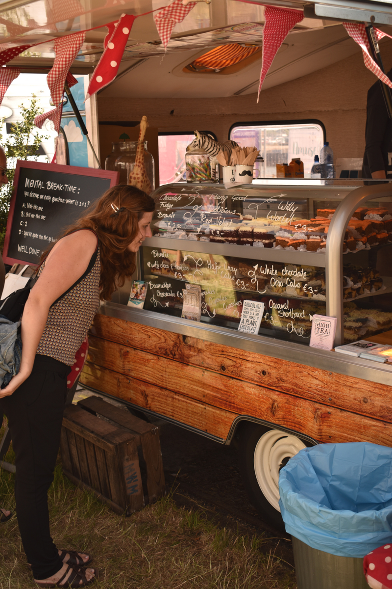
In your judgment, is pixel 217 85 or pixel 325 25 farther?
pixel 217 85

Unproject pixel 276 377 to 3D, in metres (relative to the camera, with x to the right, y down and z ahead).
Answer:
(0.42, 0.43, 2.86)

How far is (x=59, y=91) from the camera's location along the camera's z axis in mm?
3219

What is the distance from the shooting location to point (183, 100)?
19.9 feet

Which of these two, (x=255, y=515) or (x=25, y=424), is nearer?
(x=25, y=424)

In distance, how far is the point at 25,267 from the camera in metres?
4.10

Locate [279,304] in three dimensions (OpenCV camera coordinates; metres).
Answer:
(0.47, 0.05, 3.07)

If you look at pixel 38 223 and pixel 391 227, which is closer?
pixel 391 227

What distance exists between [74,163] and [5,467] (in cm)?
245

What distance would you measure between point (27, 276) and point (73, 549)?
2.00 m

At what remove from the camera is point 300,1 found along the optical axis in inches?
84.8

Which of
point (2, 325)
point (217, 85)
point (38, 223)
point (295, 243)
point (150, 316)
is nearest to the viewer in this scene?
point (2, 325)

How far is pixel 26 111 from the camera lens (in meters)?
5.33

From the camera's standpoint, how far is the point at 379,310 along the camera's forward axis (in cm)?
304

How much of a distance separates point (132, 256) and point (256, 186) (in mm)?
995

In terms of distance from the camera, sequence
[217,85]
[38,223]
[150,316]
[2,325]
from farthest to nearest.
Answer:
[217,85] → [38,223] → [150,316] → [2,325]

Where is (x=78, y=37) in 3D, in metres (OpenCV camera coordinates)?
(-0.65, -1.43, 3.02)

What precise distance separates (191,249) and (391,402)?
1.56m

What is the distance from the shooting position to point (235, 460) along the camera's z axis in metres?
3.98

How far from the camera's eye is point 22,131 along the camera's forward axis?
5.32m

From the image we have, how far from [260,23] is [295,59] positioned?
8.24 feet

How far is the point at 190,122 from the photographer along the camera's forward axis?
6.22 metres

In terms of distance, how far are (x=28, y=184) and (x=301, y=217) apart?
2.52 metres
